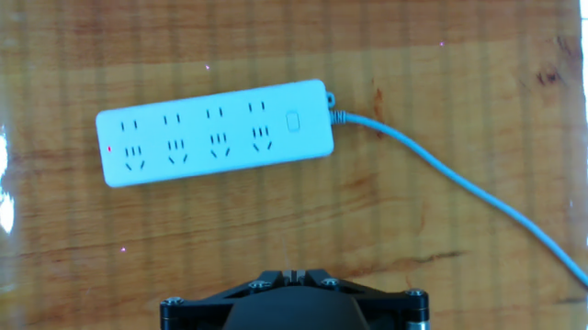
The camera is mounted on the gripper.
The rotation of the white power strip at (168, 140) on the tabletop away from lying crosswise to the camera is 9°.
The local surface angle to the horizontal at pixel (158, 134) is 0°.
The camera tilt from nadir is 1°.
